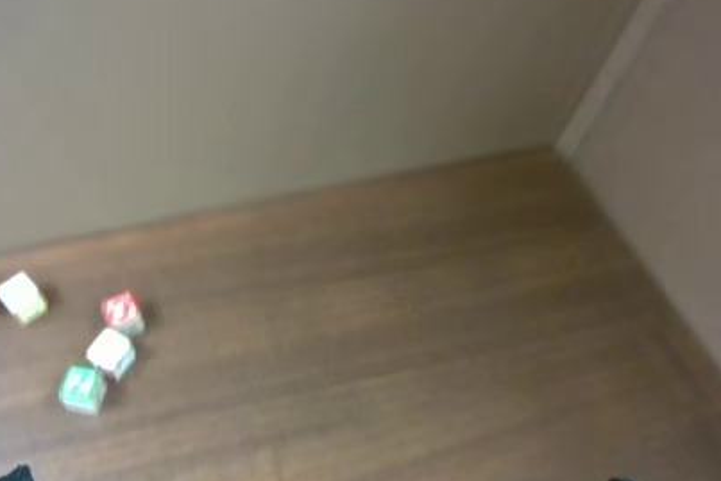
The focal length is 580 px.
Prompt: how far away is the green-faced wooden cube at pixel x=81, y=387 from the camera in this shot
Roughly is fine.
Response: around 522 millimetres

Prompt: How wide does the green-faced wooden cube at pixel x=81, y=387 measure? Roughly is fine.
Response: around 39 millimetres

